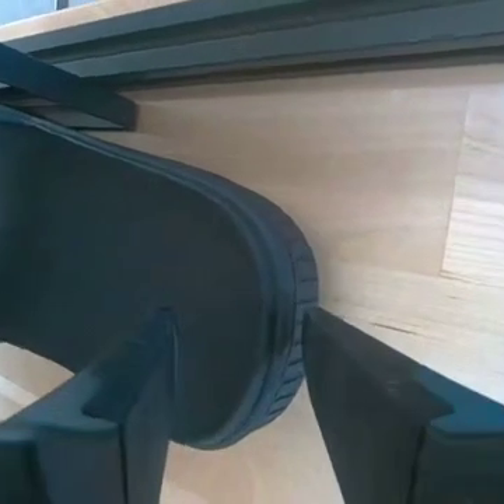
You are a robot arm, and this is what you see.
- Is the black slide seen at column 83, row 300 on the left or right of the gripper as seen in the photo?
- left
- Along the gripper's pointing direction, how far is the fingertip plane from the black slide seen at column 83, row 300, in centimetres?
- 5.1 centimetres
